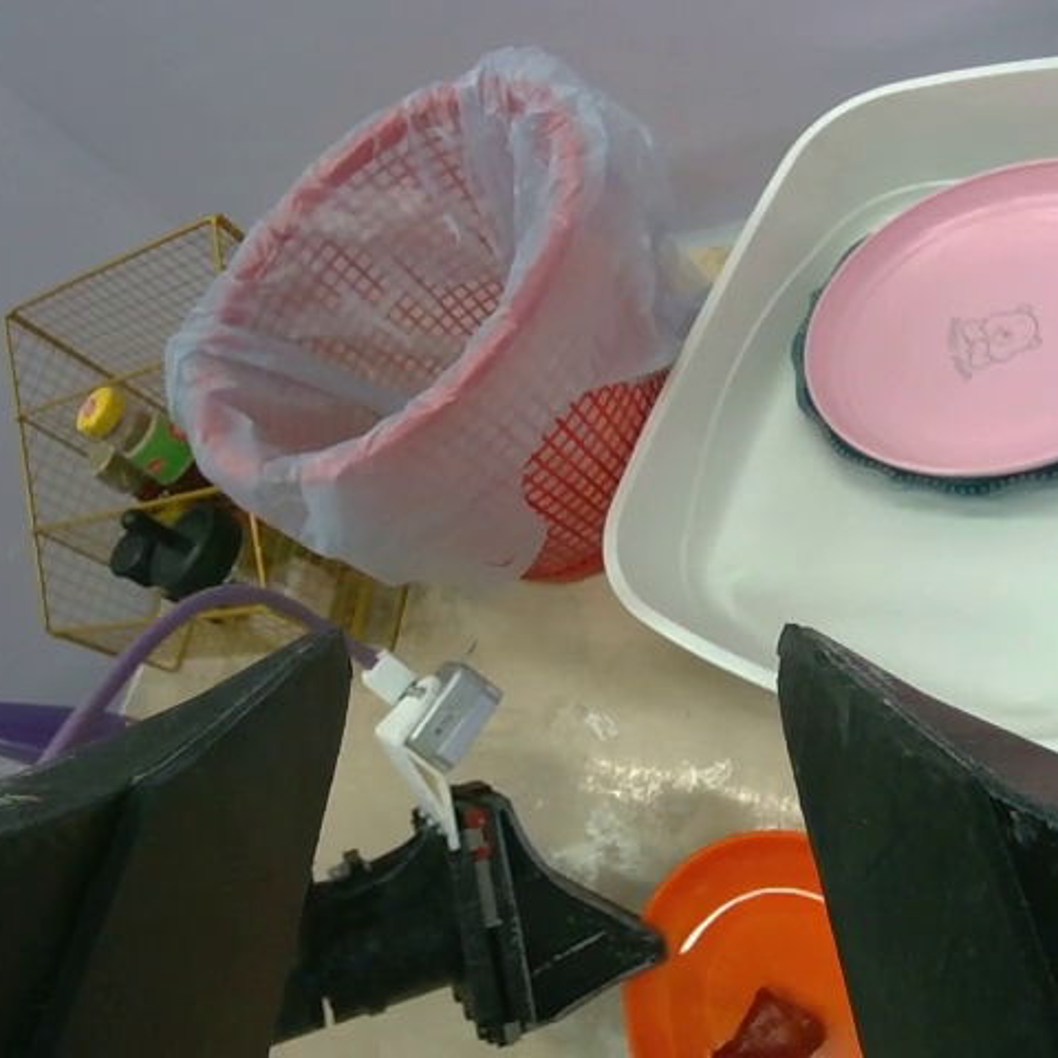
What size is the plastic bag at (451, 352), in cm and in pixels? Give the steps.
Real span ≈ 26.2 cm
Endpoints: (309, 546), (627, 113)
Span in pixels = √((627 − 309)² + (546 − 113)²) = 537 px
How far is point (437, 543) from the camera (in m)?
0.421
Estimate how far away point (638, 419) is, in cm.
48.7
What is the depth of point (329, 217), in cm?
52.5
